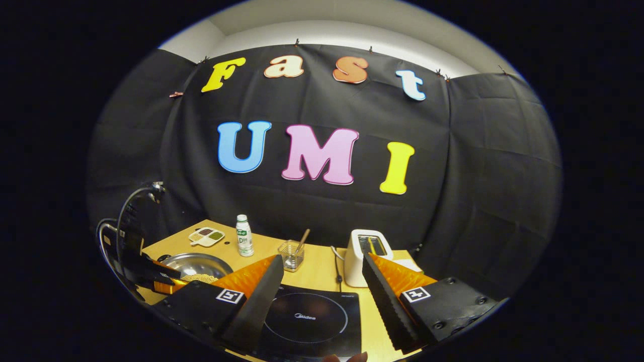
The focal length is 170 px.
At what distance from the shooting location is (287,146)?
85.4 cm

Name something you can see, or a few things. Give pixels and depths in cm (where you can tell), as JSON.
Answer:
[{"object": "pot", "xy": [197, 265], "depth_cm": 35.7}, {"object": "cooktop", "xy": [306, 318]}]

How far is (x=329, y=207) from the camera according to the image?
2.890 feet

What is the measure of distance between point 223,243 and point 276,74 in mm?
1127

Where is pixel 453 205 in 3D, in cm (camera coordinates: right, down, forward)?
(79.1, 14.3, 74.1)

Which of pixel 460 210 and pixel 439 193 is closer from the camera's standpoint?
pixel 460 210

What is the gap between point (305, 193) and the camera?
0.878 meters

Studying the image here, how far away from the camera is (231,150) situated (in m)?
0.795

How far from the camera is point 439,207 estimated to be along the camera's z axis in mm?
830

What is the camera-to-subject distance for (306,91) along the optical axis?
814 mm

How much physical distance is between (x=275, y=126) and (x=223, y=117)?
1.163 ft

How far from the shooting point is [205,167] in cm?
76.7

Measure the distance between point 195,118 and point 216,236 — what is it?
0.842m

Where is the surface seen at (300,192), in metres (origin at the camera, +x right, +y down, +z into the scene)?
(-0.122, 0.048, 0.878)

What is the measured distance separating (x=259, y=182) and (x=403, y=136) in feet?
2.865

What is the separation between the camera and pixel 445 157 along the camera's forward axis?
81.7 centimetres
